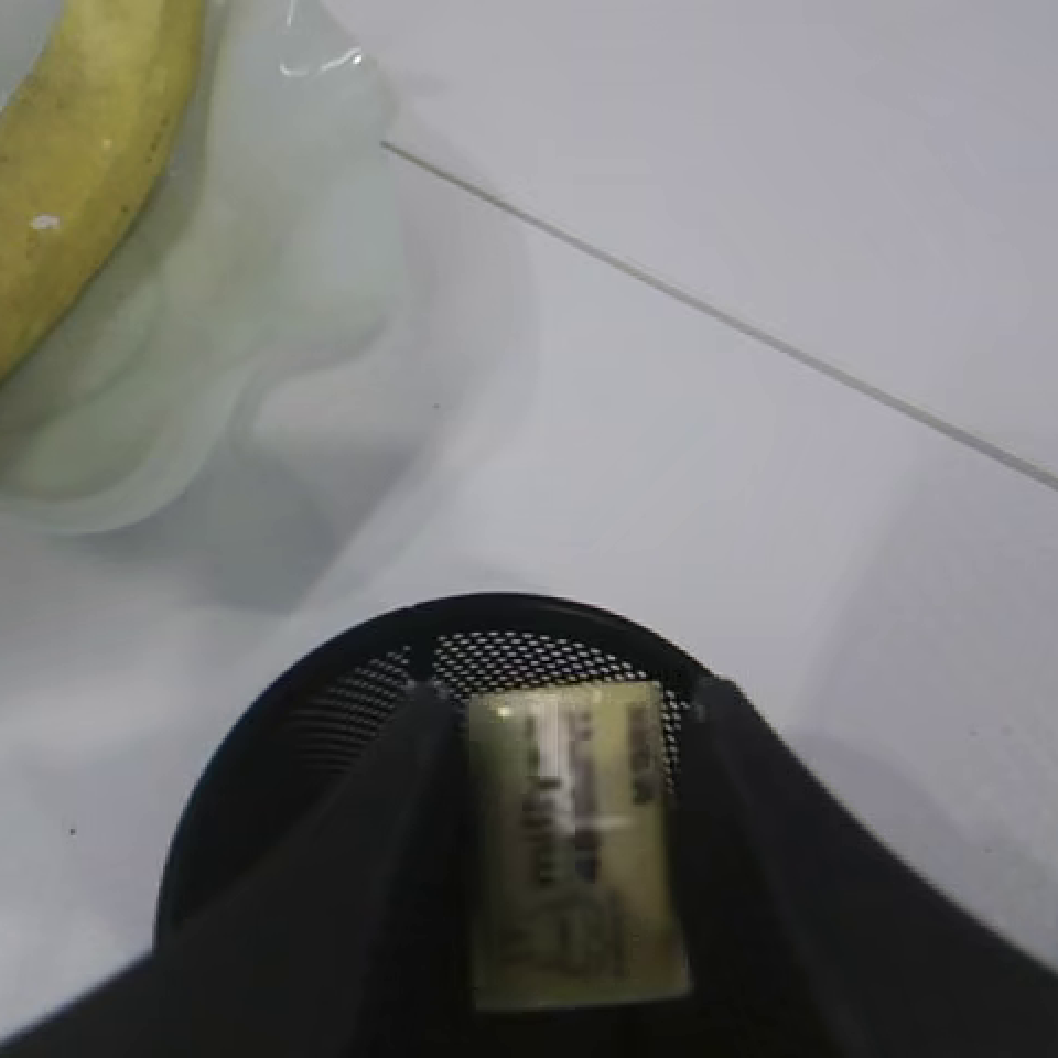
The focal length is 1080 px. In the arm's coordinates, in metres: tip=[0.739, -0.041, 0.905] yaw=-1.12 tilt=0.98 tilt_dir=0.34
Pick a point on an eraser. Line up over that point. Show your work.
Eraser: at (571, 840)
Where the gripper would land: (569, 713)
Offset right in the image ≈ -0.002 m
Offset up in the image ≈ -0.015 m
Image right, in the arm's axes = (cos(yaw), sin(yaw)) = (cos(-1.12), sin(-1.12)) = (0.436, -0.900)
Image up, in the arm's axes = (-sin(yaw), cos(yaw)) = (0.900, 0.436)
Move = offset right * image right + offset up * image up = -0.002 * (0.436, -0.900) + (-0.015) * (0.900, 0.436) = (-0.014, -0.005) m
Goal = tip + move = (0.739, -0.041) + (-0.014, -0.005) = (0.725, -0.046) m
Length of the move = sqrt((-0.014)^2 + (-0.005)^2) = 0.015 m
Lined up before moving (within 0.02 m)? 0.015 < 0.02, so yes
